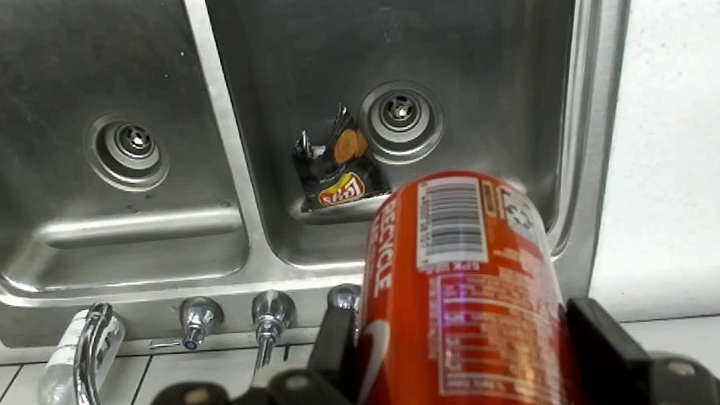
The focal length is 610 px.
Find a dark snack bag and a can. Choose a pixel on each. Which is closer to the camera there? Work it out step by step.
Dark snack bag: pixel (342, 180), depth ≈ 80.1 cm
Can: pixel (469, 379), depth ≈ 12.4 cm
Compare the depths: 12.4 < 80.1
Closer to the camera: can
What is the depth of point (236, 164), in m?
0.71
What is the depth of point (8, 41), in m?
0.76
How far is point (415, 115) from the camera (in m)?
0.81
